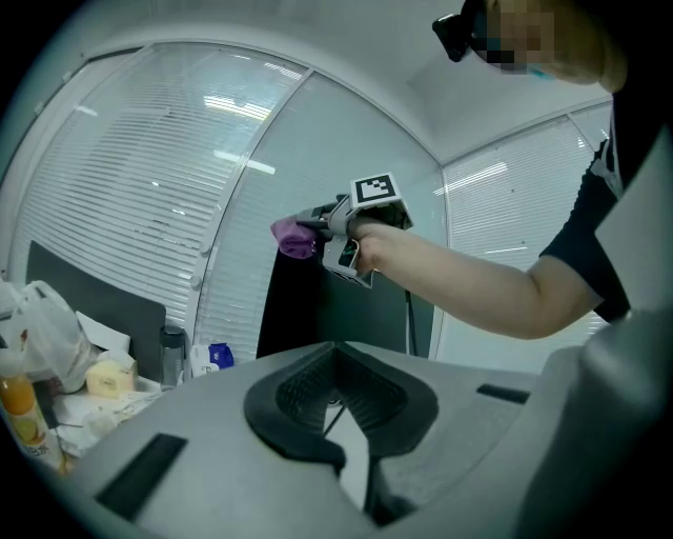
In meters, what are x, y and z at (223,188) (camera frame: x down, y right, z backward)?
(-0.243, -0.346, -0.395)

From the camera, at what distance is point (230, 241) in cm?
41.0

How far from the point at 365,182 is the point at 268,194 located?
15.47 inches

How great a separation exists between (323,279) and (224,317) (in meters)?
0.308

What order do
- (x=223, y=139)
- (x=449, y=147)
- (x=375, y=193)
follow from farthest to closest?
(x=449, y=147) > (x=223, y=139) > (x=375, y=193)

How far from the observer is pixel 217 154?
0.385 meters

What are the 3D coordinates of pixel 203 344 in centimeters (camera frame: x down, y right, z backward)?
(20.0, -34.8, -31.8)

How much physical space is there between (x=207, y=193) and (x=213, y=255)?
195 mm

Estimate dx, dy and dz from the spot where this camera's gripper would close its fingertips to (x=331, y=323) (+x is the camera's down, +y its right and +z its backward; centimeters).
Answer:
(8.0, -2.0, -25.9)

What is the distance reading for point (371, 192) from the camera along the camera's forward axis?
20.1 centimetres

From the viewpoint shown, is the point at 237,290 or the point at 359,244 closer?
the point at 359,244

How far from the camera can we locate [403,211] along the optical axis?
0.657ft

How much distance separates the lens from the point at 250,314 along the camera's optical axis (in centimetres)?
42.2

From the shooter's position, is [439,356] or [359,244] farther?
[439,356]

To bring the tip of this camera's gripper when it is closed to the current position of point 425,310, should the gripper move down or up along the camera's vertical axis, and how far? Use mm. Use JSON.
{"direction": "down", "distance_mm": 105}

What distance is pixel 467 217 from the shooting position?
922 mm

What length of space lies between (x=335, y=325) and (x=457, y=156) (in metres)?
1.627

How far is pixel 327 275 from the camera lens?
37.7 centimetres

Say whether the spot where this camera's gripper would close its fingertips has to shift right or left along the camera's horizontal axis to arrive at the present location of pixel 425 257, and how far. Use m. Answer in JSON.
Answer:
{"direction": "right", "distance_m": 0.095}

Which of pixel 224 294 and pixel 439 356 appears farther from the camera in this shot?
pixel 439 356

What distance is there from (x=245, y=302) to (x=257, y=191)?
1.161ft

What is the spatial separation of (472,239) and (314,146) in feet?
3.617

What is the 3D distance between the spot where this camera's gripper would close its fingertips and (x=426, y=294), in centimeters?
12.0

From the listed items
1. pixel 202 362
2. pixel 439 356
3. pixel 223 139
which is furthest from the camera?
pixel 439 356

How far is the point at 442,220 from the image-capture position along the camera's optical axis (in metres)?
1.016

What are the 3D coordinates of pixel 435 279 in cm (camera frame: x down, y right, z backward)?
(1.3, 11.1, -16.2)

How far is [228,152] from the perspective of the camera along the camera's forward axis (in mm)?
402
